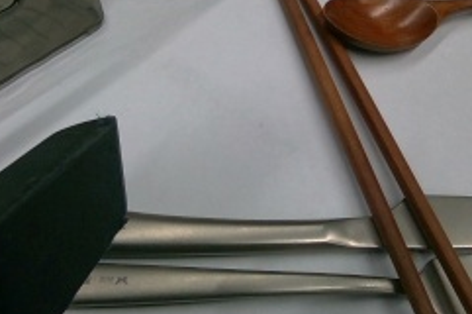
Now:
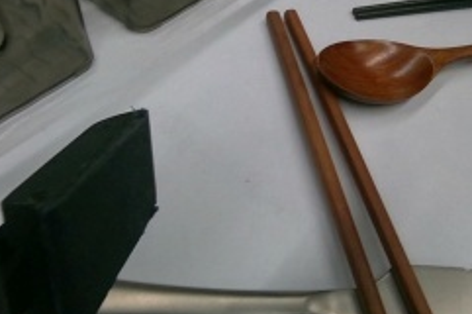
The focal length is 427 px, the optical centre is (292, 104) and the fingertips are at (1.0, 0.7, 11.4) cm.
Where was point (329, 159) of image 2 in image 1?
[340, 102]
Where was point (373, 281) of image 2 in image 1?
[388, 209]
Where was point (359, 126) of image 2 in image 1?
[368, 73]
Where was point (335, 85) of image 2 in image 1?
[343, 33]
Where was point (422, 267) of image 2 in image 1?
[434, 197]
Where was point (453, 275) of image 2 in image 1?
[464, 203]
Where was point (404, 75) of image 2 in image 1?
[409, 25]
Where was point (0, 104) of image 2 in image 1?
[16, 60]
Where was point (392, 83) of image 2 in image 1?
[398, 33]
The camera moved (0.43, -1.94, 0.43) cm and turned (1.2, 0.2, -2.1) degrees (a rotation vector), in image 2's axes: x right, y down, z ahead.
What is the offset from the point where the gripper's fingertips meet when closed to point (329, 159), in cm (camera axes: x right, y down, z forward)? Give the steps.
In image 1: (340, 102)
Lens distortion: small
Corrected for the turn = (340, 102) rotated by (-1.2, -0.2, 2.1) degrees = (338, 113)
Disparity in y = 113 − 159 = -46 px
Pixels from centre = 113 − 104 = 9 px
Depth = (focal length × move down − pixels from centre × move ahead) ÷ disparity = (427 × (-1.94) − 9 × 0.43) ÷ (-46) = (-828.38 − 3.87) ÷ (-46) = -832.25 ÷ (-46) = 18.1 cm
Right of the camera = (x − centre x) × depth ÷ focal length = (329 − 292) × 18.1 ÷ 427 = 1.6 cm
Down from the camera = (y − centre y) × depth ÷ focal length = (159 − 104) × 18.1 ÷ 427 = 2.3 cm
Offset = (right, down, depth) − fingertips = (1.6, 2.3, 18.1) − (1.0, 0.7, 11.4) = (0.6, 1.6, 6.7) cm
Between the fingers? no
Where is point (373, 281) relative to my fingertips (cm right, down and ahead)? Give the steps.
In image 1: (388, 209)
Lens distortion: small
Corrected for the turn = (388, 209) rotated by (-1.2, -0.2, 2.1) degrees = (383, 222)
Disparity in y = 222 − 281 = -59 px
Pixels from centre = 222 − 104 = 118 px
Depth = (focal length × move down − pixels from centre × move ahead) ÷ disparity = (427 × (-1.94) − 118 × 0.43) ÷ (-59) = (-828.38 − 50.74) ÷ (-59) = -879.12 ÷ (-59) = 14.9 cm
Right of the camera = (x − centre x) × depth ÷ focal length = (373 − 292) × 14.9 ÷ 427 = 2.8 cm
Down from the camera = (y − centre y) × depth ÷ focal length = (281 − 104) × 14.9 ÷ 427 = 6.2 cm
Offset = (right, down, depth) − fingertips = (2.8, 6.2, 14.9) − (1.0, 0.7, 11.4) = (1.8, 5.5, 3.5) cm
Between the fingers? no
